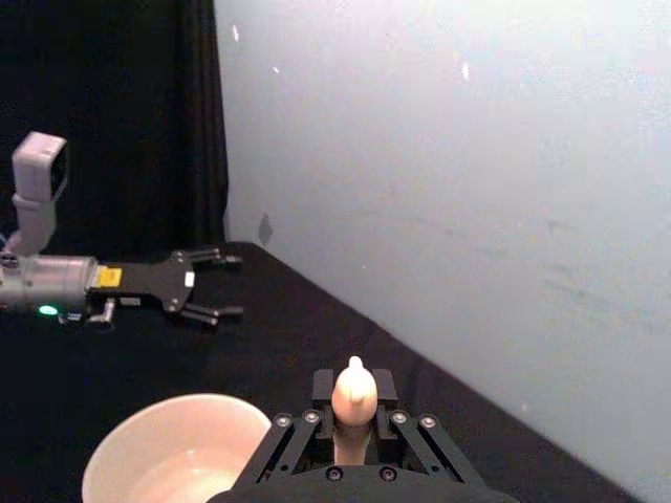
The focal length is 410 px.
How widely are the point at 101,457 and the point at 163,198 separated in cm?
79.6

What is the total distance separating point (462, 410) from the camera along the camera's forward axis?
1.486ft

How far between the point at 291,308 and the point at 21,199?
409 mm

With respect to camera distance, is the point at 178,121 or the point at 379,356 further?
the point at 178,121

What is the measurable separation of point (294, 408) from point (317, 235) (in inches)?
13.85

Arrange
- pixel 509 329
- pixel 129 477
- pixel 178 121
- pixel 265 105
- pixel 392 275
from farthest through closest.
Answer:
pixel 178 121 → pixel 265 105 → pixel 392 275 → pixel 509 329 → pixel 129 477

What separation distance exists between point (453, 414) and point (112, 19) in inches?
37.54

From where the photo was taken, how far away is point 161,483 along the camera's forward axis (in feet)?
1.086

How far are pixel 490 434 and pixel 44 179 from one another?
1.523ft

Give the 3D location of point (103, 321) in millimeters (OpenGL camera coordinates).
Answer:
(-216, -65, -385)

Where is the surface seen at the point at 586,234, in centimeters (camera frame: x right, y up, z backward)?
(23.0, 1.6, -37.1)

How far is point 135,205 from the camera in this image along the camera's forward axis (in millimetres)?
960

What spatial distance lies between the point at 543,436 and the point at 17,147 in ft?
3.243

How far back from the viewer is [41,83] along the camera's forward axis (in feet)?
2.592

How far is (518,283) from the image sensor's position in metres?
0.434

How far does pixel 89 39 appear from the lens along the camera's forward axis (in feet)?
2.685

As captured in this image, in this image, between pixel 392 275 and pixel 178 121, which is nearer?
pixel 392 275

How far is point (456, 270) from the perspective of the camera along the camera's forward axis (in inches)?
19.65

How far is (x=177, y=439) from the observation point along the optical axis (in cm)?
34.6

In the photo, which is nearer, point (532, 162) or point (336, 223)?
point (532, 162)

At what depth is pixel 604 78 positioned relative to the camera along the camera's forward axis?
0.339 metres

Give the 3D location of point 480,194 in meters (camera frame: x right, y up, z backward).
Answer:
(0.163, 0.064, -0.455)

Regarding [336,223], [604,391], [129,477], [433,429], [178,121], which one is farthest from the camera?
[178,121]
